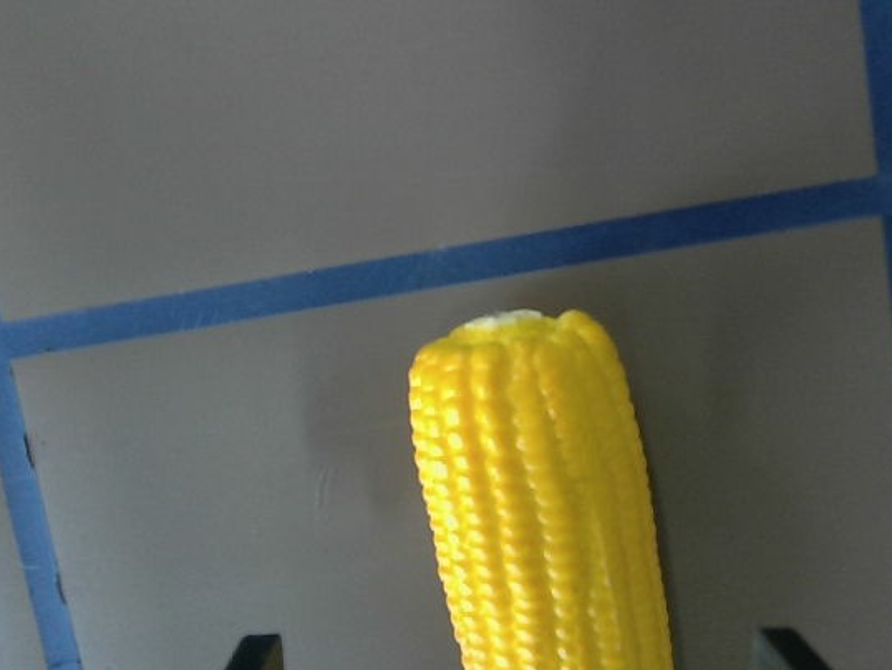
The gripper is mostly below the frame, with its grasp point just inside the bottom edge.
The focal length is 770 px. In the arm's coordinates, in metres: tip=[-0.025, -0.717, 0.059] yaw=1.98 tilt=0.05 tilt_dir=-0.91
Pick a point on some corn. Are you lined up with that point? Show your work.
Corn: at (531, 461)
Going straight down, the gripper lands at: (510, 626)
Gap right in the image ≈ 0.005 m
Gap up in the image ≈ 0.038 m
Image right, in the arm's axes = (cos(yaw), sin(yaw)) = (cos(1.98), sin(1.98)) = (-0.398, 0.917)
Image up, in the arm's axes = (-sin(yaw), cos(yaw)) = (-0.917, -0.398)
Move = gap right × image right + gap up × image up = 0.005 × (-0.398, 0.917) + 0.038 × (-0.917, -0.398) = (-0.037, -0.011) m
Target = tip + move = (-0.025, -0.717) + (-0.037, -0.011) = (-0.062, -0.728) m
Length of the move = √((-0.037)² + (-0.011)²) = 0.039 m
Lined up (within 0.02 m)? 0.039 ≥ 0.02, so no
